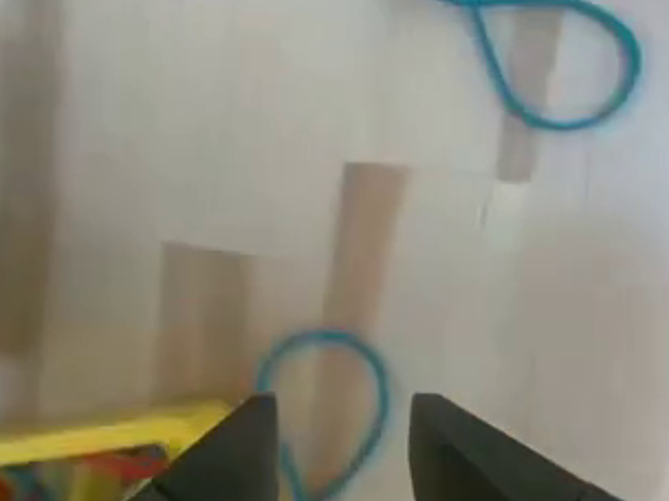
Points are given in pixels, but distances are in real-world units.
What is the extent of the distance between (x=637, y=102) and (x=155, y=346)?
0.428 feet

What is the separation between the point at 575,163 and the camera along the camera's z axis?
170 millimetres

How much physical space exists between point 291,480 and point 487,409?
0.179 feet

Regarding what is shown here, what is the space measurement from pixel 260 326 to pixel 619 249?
0.09m

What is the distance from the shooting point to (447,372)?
7.05 inches

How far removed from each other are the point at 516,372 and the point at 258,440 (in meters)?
0.11

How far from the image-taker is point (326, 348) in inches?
7.14

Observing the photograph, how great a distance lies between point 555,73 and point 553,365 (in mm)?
68

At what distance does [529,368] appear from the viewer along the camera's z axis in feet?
0.58

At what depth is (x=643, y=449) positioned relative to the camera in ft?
0.58

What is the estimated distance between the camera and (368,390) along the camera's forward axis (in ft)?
0.60

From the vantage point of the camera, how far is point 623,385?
0.17 meters

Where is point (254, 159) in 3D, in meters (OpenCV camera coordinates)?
(-0.020, -0.022, 0.177)

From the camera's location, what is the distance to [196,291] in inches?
7.22

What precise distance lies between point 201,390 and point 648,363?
11.1cm

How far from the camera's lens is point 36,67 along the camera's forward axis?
18.0 centimetres

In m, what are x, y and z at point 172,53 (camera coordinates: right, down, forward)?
(-0.040, -0.048, 0.176)

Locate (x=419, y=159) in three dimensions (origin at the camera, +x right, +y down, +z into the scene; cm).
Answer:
(2.0, -2.1, 17.3)
